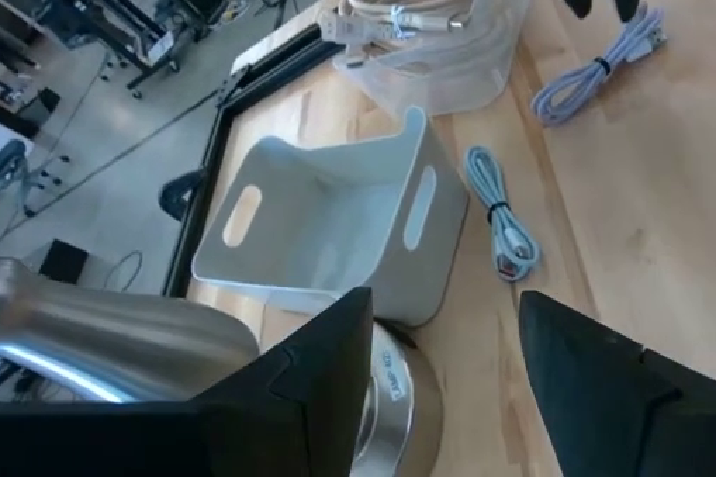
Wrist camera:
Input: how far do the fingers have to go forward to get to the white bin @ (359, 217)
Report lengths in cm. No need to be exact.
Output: 28 cm or so.
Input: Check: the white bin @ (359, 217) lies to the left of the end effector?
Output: yes
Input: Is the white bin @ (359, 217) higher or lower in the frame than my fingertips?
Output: The white bin @ (359, 217) is higher in the frame.
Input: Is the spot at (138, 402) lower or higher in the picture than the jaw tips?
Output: In the picture, the spot at (138, 402) appears lower than the jaw tips.
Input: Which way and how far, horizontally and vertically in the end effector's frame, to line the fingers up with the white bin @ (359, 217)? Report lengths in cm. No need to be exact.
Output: Go 5 cm left and 7 cm down.
